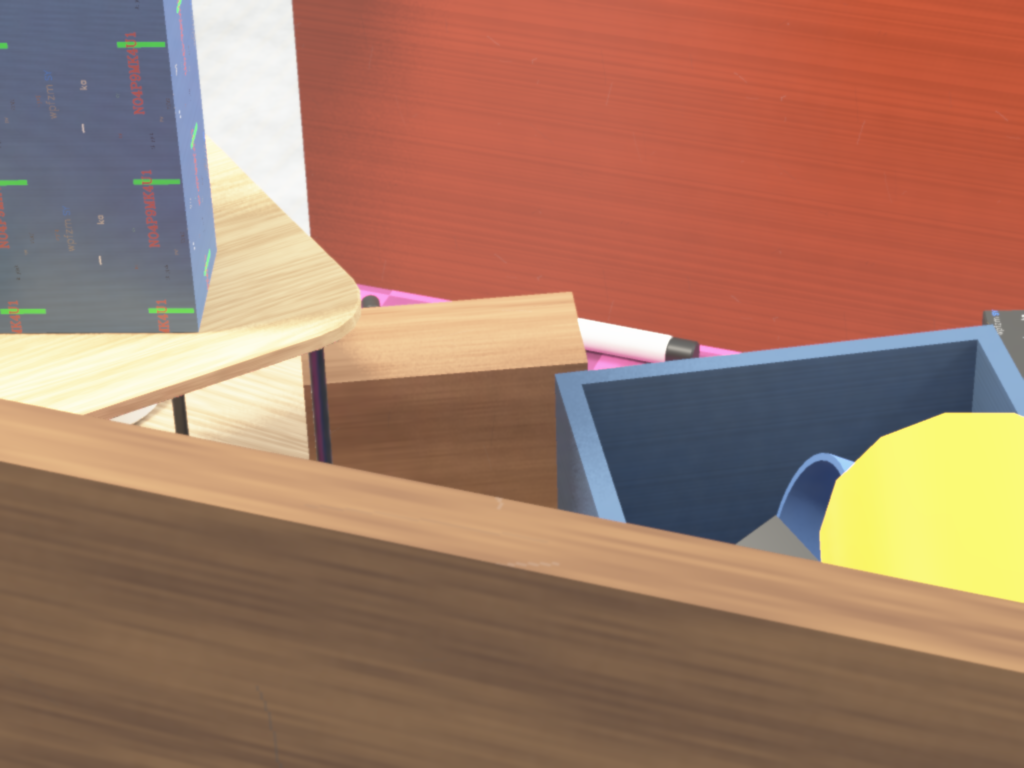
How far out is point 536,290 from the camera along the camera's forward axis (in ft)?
6.036

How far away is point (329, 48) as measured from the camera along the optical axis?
179.1 centimetres

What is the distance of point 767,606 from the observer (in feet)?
1.736

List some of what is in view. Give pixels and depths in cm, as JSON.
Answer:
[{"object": "block", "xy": [453, 393], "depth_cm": 130.6}]

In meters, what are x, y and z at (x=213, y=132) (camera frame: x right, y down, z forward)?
(-0.324, -0.273, 3.047)

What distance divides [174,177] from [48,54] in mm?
69

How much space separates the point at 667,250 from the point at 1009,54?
0.884 feet

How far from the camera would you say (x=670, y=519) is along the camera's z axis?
1.283 metres

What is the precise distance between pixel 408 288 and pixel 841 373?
66.4cm

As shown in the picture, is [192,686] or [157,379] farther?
[157,379]

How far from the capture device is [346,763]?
0.588 m

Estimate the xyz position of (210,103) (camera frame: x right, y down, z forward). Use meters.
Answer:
(-0.333, -0.310, 3.100)

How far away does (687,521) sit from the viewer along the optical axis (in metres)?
1.285

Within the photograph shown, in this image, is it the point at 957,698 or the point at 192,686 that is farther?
the point at 192,686

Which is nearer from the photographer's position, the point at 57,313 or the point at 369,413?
the point at 57,313

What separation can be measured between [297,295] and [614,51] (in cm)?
61.1

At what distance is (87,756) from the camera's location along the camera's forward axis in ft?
2.019

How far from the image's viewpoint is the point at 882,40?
165.0cm
